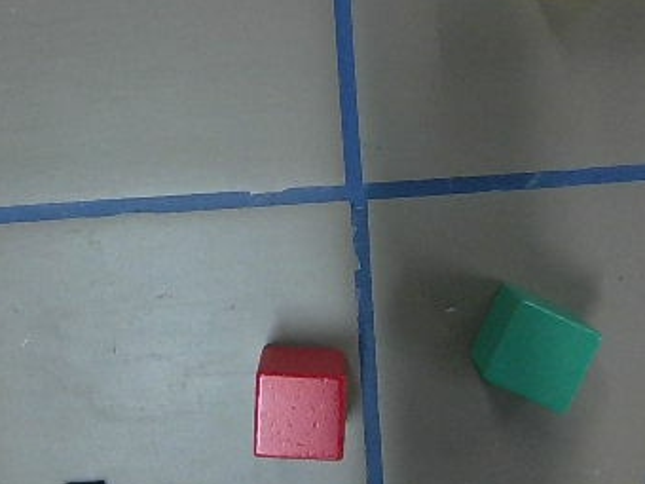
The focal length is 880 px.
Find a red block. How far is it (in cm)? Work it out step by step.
Position in the image: (300, 380)
Edge pixels: (299, 457), (303, 347)
Apparent size = √((303 - 299)² + (457 - 347)²) = 110 px
Physical size ≈ 6.4 cm
Depth = focal length × physical size / apparent size = 880 × 6.4 / 110 = 51.2 cm
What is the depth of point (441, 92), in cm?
51.0
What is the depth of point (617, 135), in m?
0.512
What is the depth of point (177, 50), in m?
0.510
